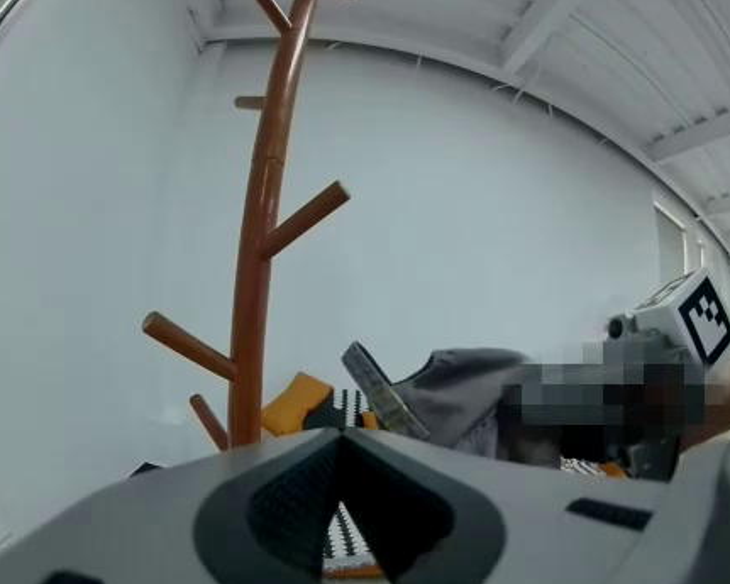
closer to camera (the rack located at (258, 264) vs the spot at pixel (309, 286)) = the rack located at (258, 264)
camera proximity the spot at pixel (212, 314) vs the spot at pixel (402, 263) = the spot at pixel (212, 314)
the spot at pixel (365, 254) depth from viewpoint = 1.202 m
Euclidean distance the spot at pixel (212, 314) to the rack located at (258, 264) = 1.044 m
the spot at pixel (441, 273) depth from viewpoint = 1.273 m
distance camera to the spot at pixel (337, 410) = 1.130 m
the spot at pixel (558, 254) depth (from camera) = 1.417 m
